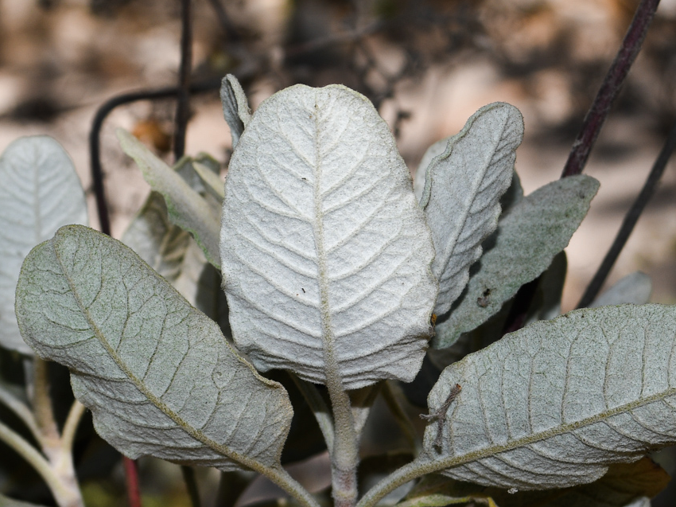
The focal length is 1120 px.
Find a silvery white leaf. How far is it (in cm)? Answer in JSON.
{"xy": [595, 395], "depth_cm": 20.0}
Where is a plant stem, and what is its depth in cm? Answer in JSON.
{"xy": [346, 494], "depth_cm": 22.3}
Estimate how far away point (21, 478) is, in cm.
30.8
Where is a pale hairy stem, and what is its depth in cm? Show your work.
Location: (44, 405)
Opposite edges: (36, 357), (50, 447)
Size in pixels = sqrt((50 - 36)**2 + (447 - 357)**2) = 91 px
True size ~ 2.1 cm
Distance = focal length * true size / size in pixels = 1120 * 2.1 / 91 = 25.8 cm
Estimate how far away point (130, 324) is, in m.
0.196
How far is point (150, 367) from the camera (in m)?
0.198
